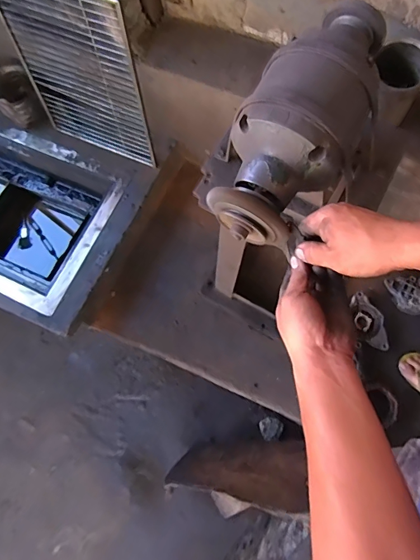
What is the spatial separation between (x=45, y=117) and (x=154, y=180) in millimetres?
492

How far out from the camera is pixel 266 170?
501 millimetres

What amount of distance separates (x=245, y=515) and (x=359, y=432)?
186.6 cm

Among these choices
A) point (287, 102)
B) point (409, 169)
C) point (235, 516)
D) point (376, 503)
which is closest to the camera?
point (376, 503)

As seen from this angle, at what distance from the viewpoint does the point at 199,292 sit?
4.937 feet

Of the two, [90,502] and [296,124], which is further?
[90,502]

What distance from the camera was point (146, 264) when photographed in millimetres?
1466

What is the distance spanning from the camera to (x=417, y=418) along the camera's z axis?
1311 millimetres

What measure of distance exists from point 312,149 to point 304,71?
104 millimetres

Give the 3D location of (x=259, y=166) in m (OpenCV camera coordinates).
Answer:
(0.066, -0.149, 0.502)

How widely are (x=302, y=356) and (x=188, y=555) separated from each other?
1974 millimetres

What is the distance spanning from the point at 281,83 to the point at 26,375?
2222 mm

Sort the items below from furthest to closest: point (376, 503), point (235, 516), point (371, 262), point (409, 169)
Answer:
point (235, 516)
point (409, 169)
point (371, 262)
point (376, 503)

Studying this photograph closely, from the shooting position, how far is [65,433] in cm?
226.6

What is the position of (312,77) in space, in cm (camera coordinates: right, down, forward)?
(13.1, -25.9, 47.1)

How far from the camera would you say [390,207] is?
47.20 inches

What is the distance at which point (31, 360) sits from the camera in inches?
94.29

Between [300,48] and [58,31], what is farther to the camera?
[58,31]

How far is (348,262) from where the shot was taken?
434mm

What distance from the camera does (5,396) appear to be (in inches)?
89.46

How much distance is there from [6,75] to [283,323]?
4.942ft

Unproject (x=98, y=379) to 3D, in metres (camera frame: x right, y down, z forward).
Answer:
(-0.542, 0.459, 2.276)
